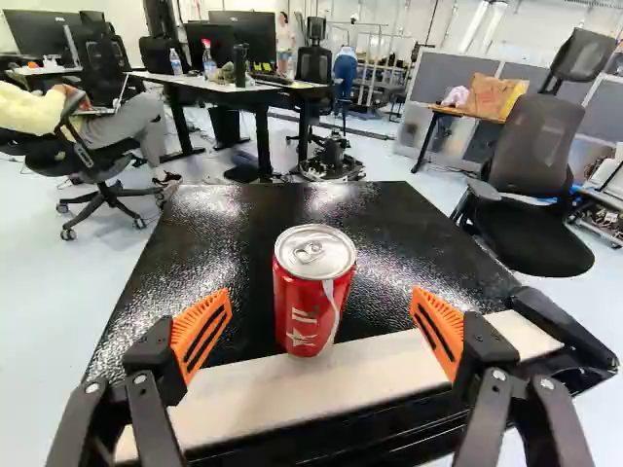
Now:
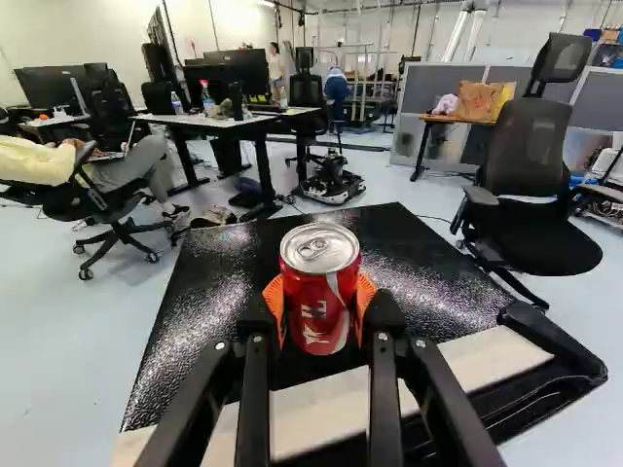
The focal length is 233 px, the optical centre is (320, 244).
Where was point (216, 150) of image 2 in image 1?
[214, 119]
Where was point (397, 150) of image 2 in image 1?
[401, 140]
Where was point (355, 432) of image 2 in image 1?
[350, 407]
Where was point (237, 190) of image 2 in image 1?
[233, 163]
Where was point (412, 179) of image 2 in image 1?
[413, 171]
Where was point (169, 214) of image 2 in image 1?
[160, 181]
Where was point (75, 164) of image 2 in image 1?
[61, 115]
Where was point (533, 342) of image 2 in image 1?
[542, 329]
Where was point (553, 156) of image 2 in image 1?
[558, 158]
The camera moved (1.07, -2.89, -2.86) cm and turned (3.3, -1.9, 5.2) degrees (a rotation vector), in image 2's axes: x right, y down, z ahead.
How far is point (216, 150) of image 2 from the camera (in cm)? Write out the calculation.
In image 1: (214, 119)
Lens distortion: small
Without the rotation = (214, 119) rotated by (-3.3, 1.9, -5.2) degrees = (216, 147)
Disparity in y = 147 − 150 = -3 px, too small to triangulate
Depth ≈ 316.4 cm
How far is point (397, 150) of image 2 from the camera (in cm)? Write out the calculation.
In image 1: (401, 140)
Lens distortion: small
Without the rotation = (401, 140) rotated by (-3.3, 1.9, -5.2) degrees = (399, 148)
Disparity in x = 399 − 397 = 2 px, too small to triangulate
Depth ≈ 341.0 cm
